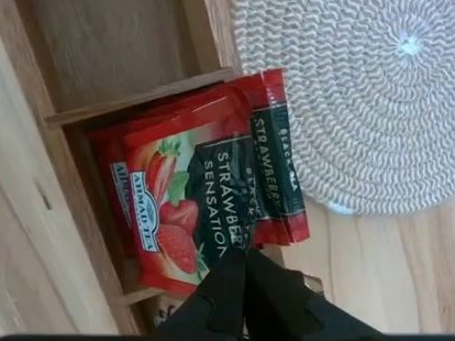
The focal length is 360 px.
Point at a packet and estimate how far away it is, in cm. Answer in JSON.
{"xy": [190, 152], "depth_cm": 12.9}
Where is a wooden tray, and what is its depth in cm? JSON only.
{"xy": [108, 54], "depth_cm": 16.3}
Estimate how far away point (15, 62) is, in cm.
12.0
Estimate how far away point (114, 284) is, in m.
0.147
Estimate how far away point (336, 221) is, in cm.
21.7
